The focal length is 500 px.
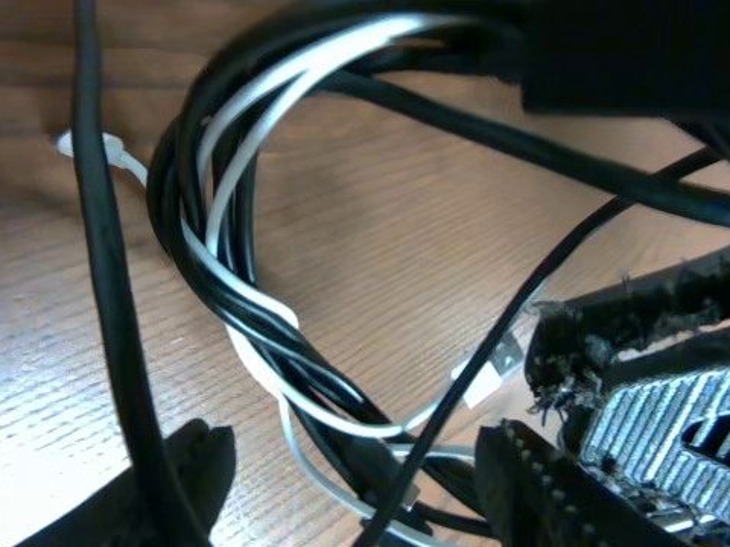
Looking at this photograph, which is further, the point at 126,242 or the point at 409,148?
the point at 409,148

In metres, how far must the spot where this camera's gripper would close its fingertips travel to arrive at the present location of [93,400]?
0.103

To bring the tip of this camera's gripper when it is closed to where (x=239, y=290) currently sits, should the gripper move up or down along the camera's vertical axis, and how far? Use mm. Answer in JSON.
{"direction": "up", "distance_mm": 29}

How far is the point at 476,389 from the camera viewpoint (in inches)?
11.46

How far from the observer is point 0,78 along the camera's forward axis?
132 mm

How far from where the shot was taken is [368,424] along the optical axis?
0.494ft

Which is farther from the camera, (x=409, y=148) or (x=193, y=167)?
(x=409, y=148)

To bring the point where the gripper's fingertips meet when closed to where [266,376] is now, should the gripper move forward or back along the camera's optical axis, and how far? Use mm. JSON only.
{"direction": "forward", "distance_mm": 43}

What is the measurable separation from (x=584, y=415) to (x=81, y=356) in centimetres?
14.4

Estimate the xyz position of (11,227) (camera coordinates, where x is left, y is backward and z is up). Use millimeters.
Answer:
(99, -136, 13)

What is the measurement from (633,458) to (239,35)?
177 mm

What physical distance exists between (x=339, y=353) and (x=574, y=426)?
6.04 inches

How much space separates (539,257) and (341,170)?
18.0 cm

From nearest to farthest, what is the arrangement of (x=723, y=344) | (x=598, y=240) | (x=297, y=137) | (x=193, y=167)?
(x=723, y=344), (x=193, y=167), (x=297, y=137), (x=598, y=240)

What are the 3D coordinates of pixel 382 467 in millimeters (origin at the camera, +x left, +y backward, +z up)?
(-5, -152, -60)

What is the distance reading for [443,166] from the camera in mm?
262

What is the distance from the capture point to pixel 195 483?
8.0 centimetres

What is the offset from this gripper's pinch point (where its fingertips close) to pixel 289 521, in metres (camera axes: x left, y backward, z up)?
(0.030, -0.116, -0.073)

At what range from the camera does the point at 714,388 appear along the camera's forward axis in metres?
0.070

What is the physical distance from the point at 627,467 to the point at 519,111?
27.0 centimetres

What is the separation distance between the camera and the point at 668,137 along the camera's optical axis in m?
0.496

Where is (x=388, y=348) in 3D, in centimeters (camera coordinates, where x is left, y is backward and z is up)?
(-1.1, -24.4, -3.7)

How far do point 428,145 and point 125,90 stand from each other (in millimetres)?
146

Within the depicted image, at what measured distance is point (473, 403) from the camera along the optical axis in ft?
0.948

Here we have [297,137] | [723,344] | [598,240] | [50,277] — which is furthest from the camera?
[598,240]

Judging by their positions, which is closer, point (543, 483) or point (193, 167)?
point (543, 483)

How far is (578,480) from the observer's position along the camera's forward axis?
2.78 inches
